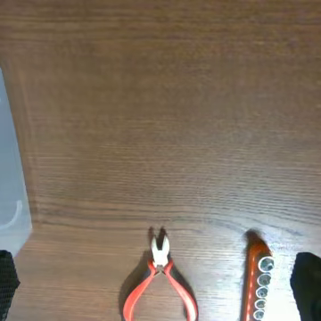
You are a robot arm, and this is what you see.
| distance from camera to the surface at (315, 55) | 9.2 in |
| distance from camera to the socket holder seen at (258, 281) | 10.5 in |
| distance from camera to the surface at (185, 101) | 9.6 in |
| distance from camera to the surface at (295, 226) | 10.7 in |
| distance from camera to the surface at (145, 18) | 8.9 in |
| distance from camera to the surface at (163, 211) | 10.6 in |
